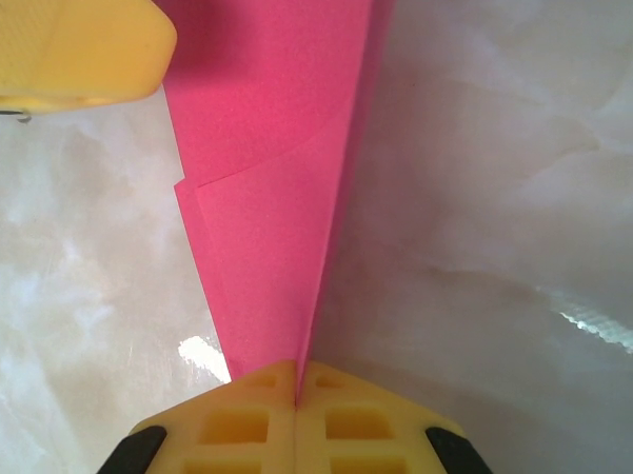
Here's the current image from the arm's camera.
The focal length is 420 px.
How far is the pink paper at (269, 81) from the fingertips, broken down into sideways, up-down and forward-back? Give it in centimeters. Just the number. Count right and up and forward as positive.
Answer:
-0.7, +6.0, +3.7
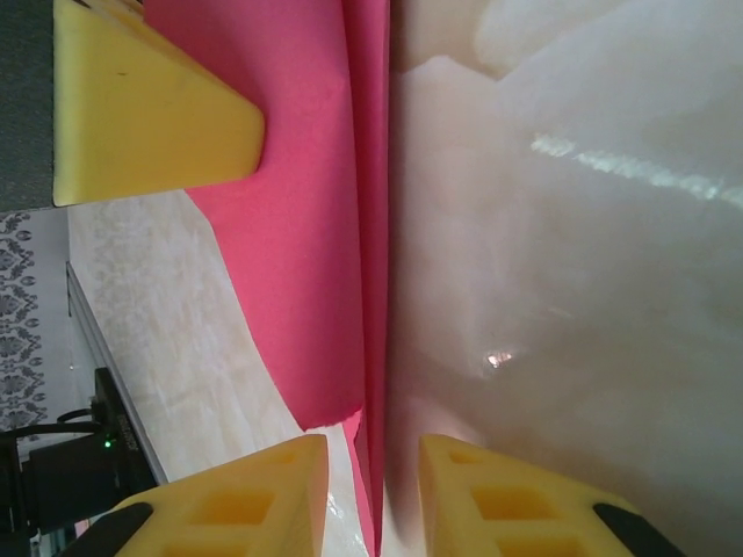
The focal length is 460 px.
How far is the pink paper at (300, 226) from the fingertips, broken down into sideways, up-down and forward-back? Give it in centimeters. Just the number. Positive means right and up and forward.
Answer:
-1.6, +4.0, +2.6
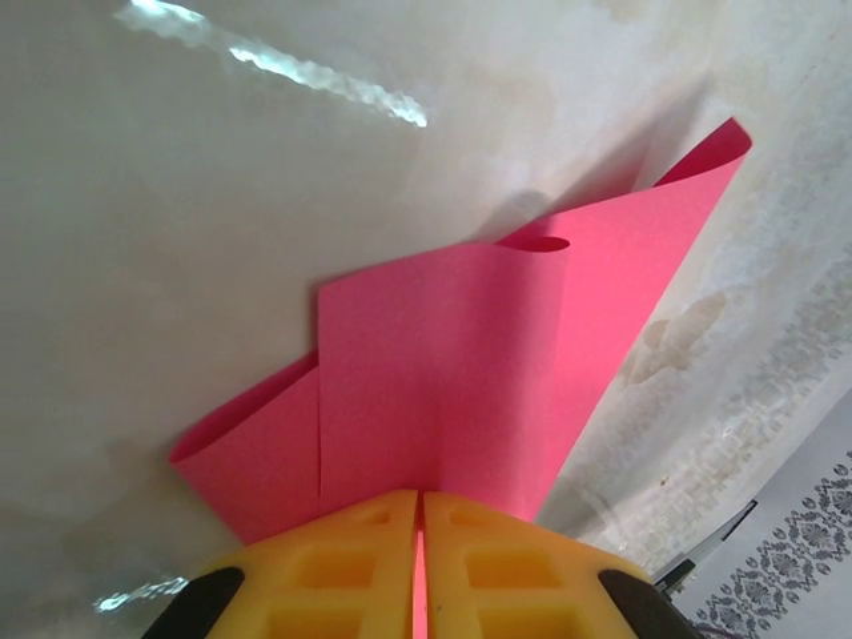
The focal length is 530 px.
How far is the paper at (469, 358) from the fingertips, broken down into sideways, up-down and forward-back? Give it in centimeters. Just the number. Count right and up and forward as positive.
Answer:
+0.7, +3.4, -0.4
